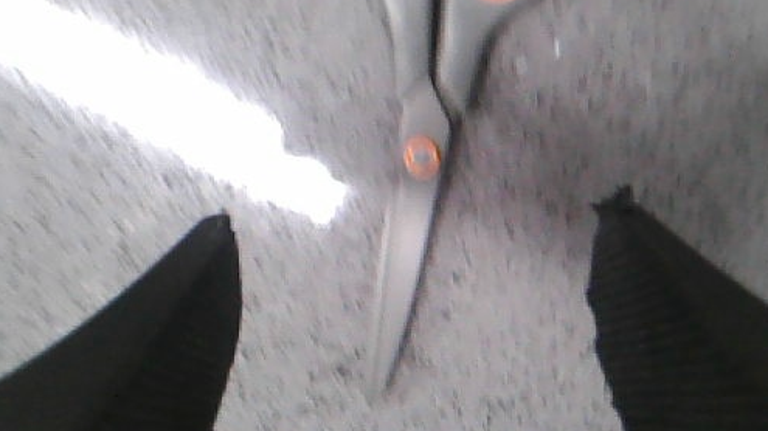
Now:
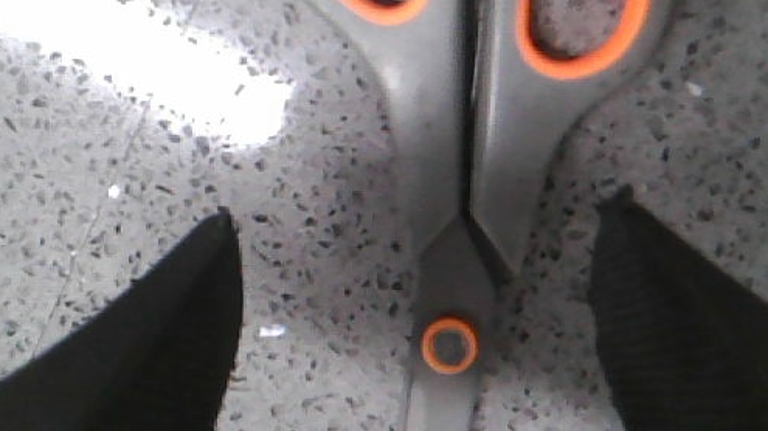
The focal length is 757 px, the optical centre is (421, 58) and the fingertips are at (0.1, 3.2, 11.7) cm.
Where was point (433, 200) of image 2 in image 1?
[413, 68]
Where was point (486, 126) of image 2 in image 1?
[445, 28]
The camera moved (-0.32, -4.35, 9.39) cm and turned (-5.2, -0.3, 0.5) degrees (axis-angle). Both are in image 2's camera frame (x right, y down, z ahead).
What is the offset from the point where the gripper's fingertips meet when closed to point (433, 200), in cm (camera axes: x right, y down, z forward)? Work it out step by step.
Same point in image 1: (413, 68)
Lens distortion: small
Corrected for the turn = (413, 68) rotated by (5.2, 0.3, -0.5) degrees = (417, -1)
Shift in y = -1 - 200 = -201 px
Pixels from centre = -1 - 58 = -59 px
Depth = (focal length * move down - pixels from centre * move ahead) / shift = (757 * (-4.35) - (-59) * 9.39) / (-201) = (-3292.95 - (-554.01)) / (-201) = -2738.94 / (-201) = 13.6 cm
Right of the camera = (x - centre x) * depth / focal length = (433 - 421) * 13.6 / 757 = 0.2 cm
Down from the camera = (y - centre y) * depth / focal length = (200 - 58) * 13.6 / 757 = 2.6 cm
Offset = (right, down, depth) - fingertips = (0.2, 2.6, 13.6) - (0.1, 3.2, 11.7) = (0.1, -0.6, 1.9) cm
Between the fingers? no
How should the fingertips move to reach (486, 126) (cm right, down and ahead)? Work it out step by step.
Same point in image 1: (445, 28)
Lens distortion: small
Corrected for the turn = (445, 28) rotated by (5.2, 0.3, -0.5) degrees = (449, -41)
Shift in y = -41 - 126 = -167 px
Pixels from centre = -41 - 58 = -99 px
Depth = (focal length * move down - pixels from centre * move ahead) / shift = (757 * (-4.35) - (-99) * 9.39) / (-167) = (-3292.95 - (-929.61)) / (-167) = -2363.34 / (-167) = 14.2 cm
Right of the camera = (x - centre x) * depth / focal length = (486 - 421) * 14.2 / 757 = 1.2 cm
Down from the camera = (y - centre y) * depth / focal length = (126 - 58) * 14.2 / 757 = 1.3 cm
Offset = (right, down, depth) - fingertips = (1.2, 1.3, 14.2) - (0.1, 3.2, 11.7) = (1.1, -1.9, 2.5) cm
Between the fingers? no
